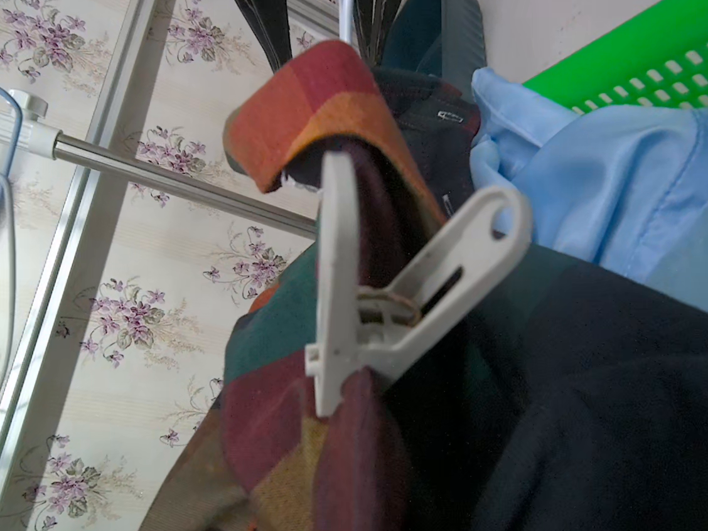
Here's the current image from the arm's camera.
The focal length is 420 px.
Operator: how far is it the surface at (133, 146) to the surface at (78, 53)
Use a full sentence.
Robot: The real-world distance between the surface at (133, 146) and the surface at (78, 53) is approximately 14.5 cm.
Operator: how far away is the surface at (78, 53) from the camera in this shot
Use a full sentence.
Robot: From where the picture was taken, the surface at (78, 53) is about 63.5 cm away.
Operator: Estimate the distance between the camera and the surface at (133, 146). Use a full sentence.
Robot: In this image, the depth of the surface at (133, 146) is roughly 64.7 cm.
Operator: Distance of the surface at (206, 159) from the lens? Use a full sentence.
Robot: The camera is separated from the surface at (206, 159) by 68.9 cm.
Operator: What's the depth of the surface at (701, 66) in this frame? Use a full sentence.
Robot: The distance between the lens and the surface at (701, 66) is 16.3 cm.
Operator: Let me know the depth of the surface at (24, 281). Use a full sentence.
Robot: The distance from the camera to the surface at (24, 281) is 57.8 cm.
